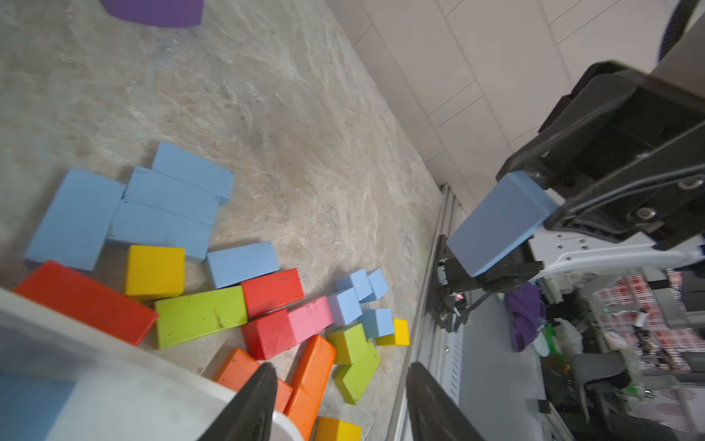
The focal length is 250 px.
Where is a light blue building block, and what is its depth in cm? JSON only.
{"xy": [177, 162], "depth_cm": 20.0}
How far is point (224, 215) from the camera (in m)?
0.23
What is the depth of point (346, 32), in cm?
58.3
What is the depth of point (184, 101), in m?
0.23
